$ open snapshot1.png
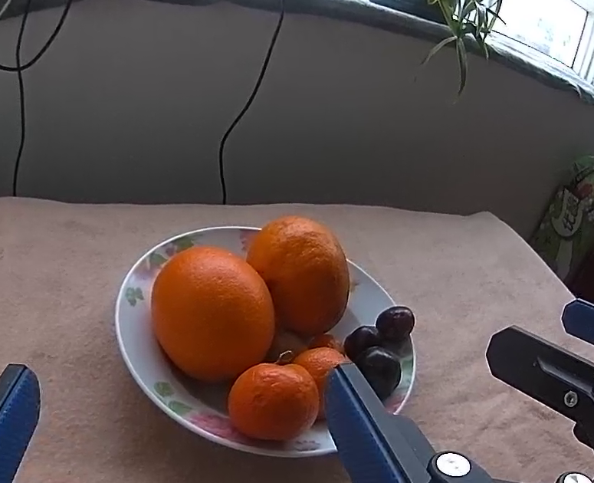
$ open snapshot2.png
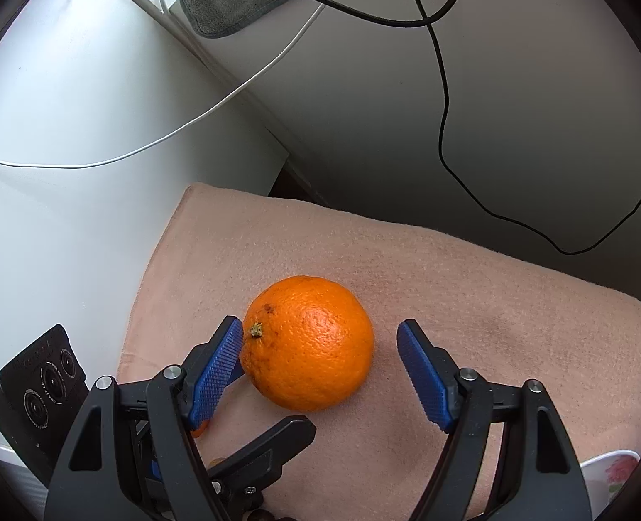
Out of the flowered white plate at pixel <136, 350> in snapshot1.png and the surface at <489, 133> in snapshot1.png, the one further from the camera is the surface at <489, 133> in snapshot1.png.
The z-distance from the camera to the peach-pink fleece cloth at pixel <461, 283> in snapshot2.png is 0.125 m.
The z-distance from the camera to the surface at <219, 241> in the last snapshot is 0.223 m.
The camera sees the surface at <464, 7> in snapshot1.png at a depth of 0.449 m.
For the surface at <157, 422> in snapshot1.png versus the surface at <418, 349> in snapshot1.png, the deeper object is the surface at <418, 349> in snapshot1.png.
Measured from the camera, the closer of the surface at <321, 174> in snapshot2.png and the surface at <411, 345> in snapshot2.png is the surface at <411, 345> in snapshot2.png.
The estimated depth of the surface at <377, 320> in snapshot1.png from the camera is 0.288 m.
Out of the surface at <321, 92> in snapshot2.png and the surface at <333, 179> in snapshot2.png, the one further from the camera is the surface at <333, 179> in snapshot2.png.
